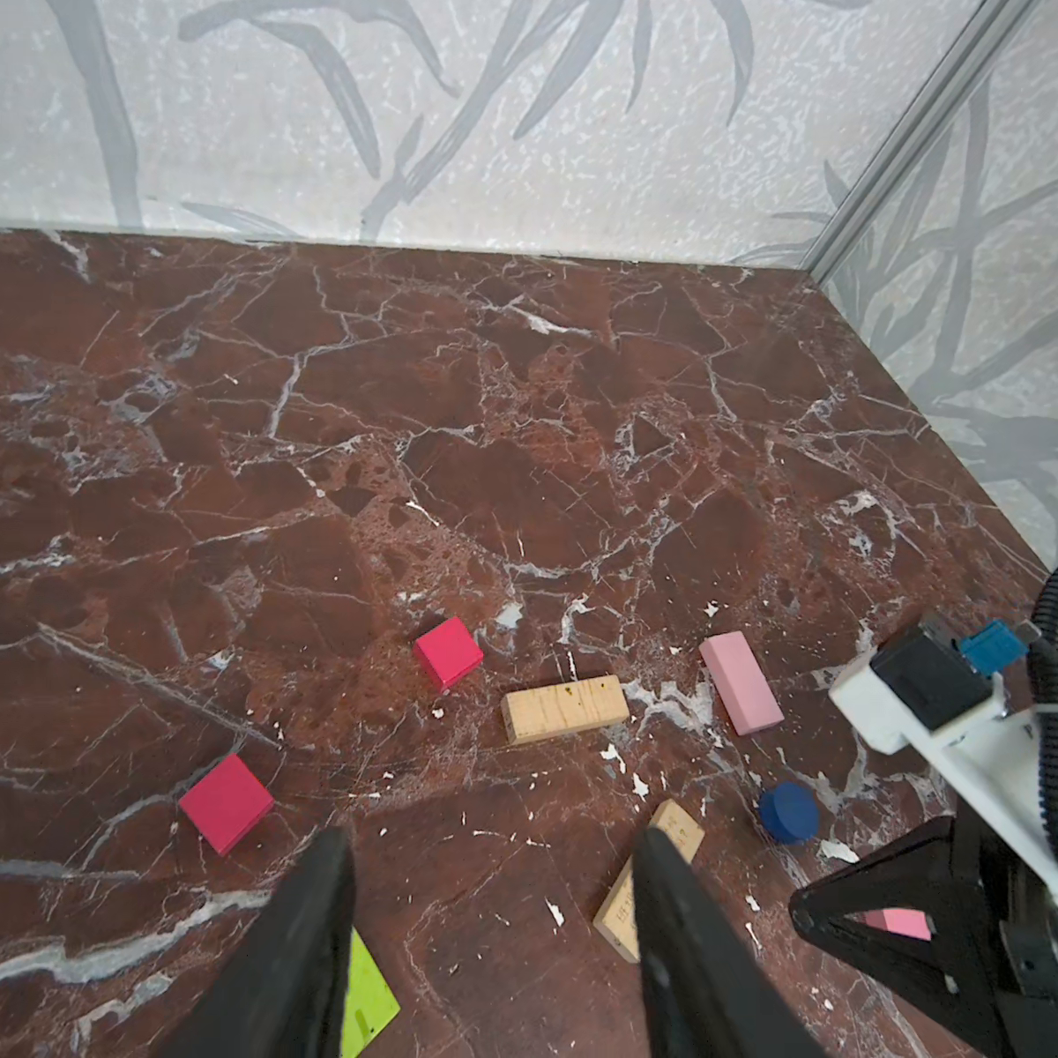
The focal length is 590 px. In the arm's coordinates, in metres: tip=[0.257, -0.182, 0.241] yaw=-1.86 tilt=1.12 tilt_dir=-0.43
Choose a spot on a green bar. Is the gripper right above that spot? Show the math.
Green bar: pixel (367, 999)
Going straight down, the gripper lands at: (350, 957)
Offset right in the image ~ 0.008 m
Offset up in the image ~ -0.015 m
Image right, in the arm's axes = (cos(yaw), sin(yaw)) = (cos(-1.86), sin(-1.86)) = (-0.285, -0.958)
Image up, in the arm's axes = (-sin(yaw), cos(yaw)) = (0.958, -0.285)
Move = offset right * image right + offset up * image up = 0.008 * (-0.285, -0.958) + (-0.015) * (0.958, -0.285) = (-0.017, -0.003) m
Goal = tip + move = (0.257, -0.182) + (-0.017, -0.003) = (0.240, -0.185) m
Length of the move = sqrt((-0.017)**2 + (-0.003)**2) = 0.017 m
Lined up (within 0.02 m)? 0.017 < 0.02, so yes
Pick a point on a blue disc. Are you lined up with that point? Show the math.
Blue disc: pixel (787, 812)
Going straight down, the gripper lands at: (350, 957)
Offset right in the image ~ 0.244 m
Offset up in the image ~ 0.065 m
Image right, in the arm's axes = (cos(yaw), sin(yaw)) = (cos(-1.86), sin(-1.86)) = (-0.285, -0.958)
Image up, in the arm's axes = (-sin(yaw), cos(yaw)) = (0.958, -0.285)
Move = offset right * image right + offset up * image up = 0.244 * (-0.285, -0.958) + 0.065 * (0.958, -0.285) = (-0.007, -0.252) m
Goal = tip + move = (0.257, -0.182) + (-0.007, -0.252) = (0.250, -0.434) m
Length of the move = sqrt((-0.007)**2 + (-0.252)**2) = 0.252 m
Lined up (within 0.02 m)? 0.252 >= 0.02, so no
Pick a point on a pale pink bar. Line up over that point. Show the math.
Pale pink bar: pixel (739, 681)
Going straight down, the gripper lands at: (350, 957)
Offset right in the image ~ 0.232 m
Offset up in the image ~ 0.141 m
Image right, in the arm's axes = (cos(yaw), sin(yaw)) = (cos(-1.86), sin(-1.86)) = (-0.285, -0.958)
Image up, in the arm's axes = (-sin(yaw), cos(yaw)) = (0.958, -0.285)
Move = offset right * image right + offset up * image up = 0.232 * (-0.285, -0.958) + 0.141 * (0.958, -0.285) = (0.069, -0.262) m
Goal = tip + move = (0.257, -0.182) + (0.069, -0.262) = (0.326, -0.444) m
Length of the move = sqrt(0.069**2 + (-0.262)**2) = 0.271 m
Lined up already (within 0.02 m)? 0.271 >= 0.02, so no
